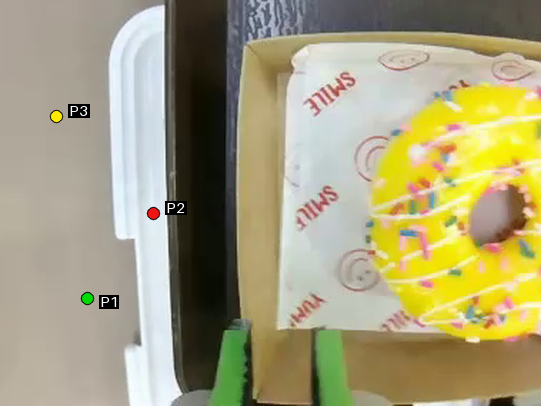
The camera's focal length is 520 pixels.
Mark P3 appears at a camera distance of 16 inches.
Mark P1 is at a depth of 17 inches.
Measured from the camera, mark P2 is 16 inches away.
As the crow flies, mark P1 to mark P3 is 6 inches.
